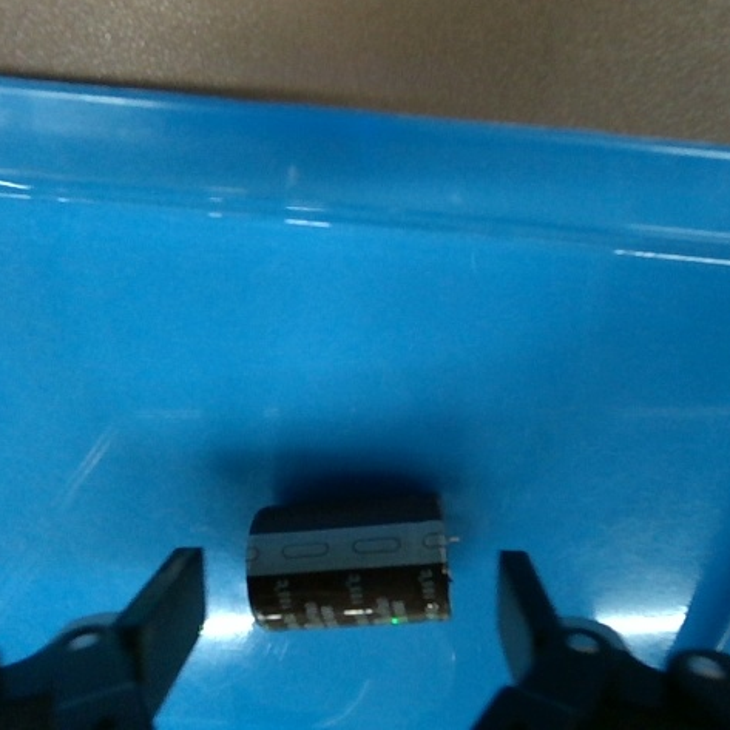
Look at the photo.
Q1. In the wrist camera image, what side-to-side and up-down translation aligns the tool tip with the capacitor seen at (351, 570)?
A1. right 0.2 cm, up 1.9 cm

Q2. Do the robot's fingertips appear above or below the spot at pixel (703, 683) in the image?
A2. above

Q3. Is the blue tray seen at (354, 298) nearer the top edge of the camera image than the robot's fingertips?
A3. yes

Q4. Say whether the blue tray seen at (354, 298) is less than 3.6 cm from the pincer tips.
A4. no

